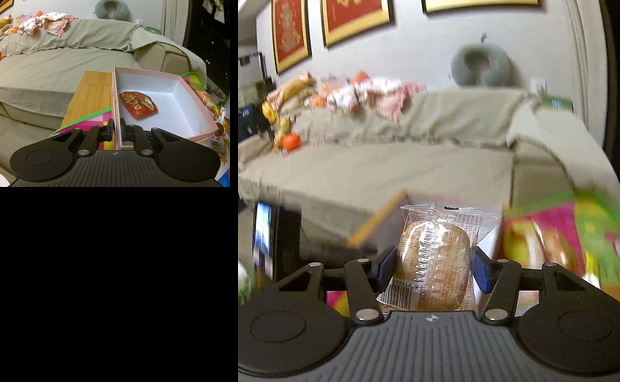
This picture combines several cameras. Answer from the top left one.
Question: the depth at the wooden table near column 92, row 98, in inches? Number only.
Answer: 10.5

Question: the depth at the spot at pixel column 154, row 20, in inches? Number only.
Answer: 36.3

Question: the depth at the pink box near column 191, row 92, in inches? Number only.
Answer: 8.4

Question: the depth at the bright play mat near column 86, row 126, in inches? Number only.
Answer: 7.4

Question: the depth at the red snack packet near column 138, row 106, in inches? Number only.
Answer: 8.7

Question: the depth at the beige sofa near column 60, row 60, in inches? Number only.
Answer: 22.8

